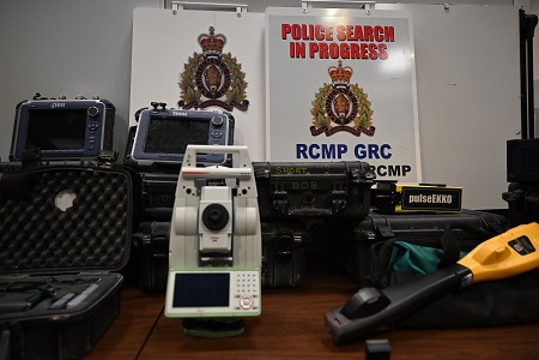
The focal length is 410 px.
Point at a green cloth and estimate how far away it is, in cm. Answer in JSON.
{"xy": [416, 258], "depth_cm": 89.2}
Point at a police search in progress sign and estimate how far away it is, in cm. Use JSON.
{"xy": [343, 89], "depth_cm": 141.2}
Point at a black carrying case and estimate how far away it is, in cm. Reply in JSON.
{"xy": [411, 232], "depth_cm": 101.1}
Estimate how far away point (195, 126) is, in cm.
120.3
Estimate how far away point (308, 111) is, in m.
1.397
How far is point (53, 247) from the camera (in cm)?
95.7
